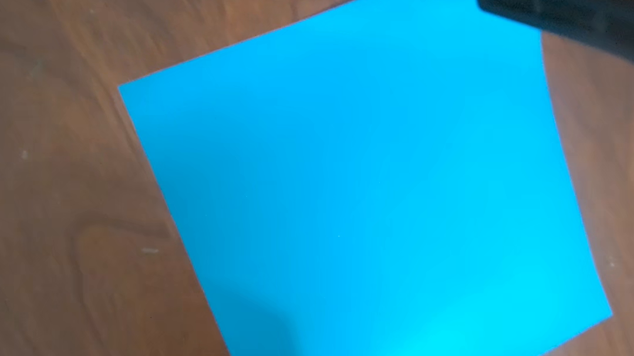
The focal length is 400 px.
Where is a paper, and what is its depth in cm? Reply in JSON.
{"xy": [354, 155], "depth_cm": 11.0}
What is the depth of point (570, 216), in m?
0.130
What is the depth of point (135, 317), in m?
0.099
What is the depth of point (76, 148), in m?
0.094
